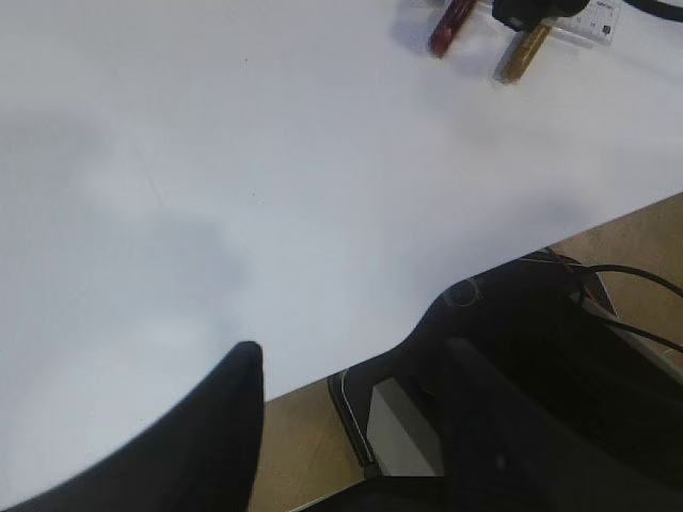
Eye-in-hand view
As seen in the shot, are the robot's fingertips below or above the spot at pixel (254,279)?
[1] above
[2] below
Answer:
2
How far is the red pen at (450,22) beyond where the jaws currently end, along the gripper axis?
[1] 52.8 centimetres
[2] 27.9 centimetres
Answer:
2
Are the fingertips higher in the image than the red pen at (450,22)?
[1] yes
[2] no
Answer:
2
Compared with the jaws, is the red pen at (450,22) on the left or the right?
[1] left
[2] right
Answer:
2
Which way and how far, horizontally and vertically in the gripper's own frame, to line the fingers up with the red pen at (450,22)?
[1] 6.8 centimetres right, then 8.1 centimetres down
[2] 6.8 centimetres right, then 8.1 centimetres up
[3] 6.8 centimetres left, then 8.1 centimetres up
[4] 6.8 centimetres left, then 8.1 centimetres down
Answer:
2
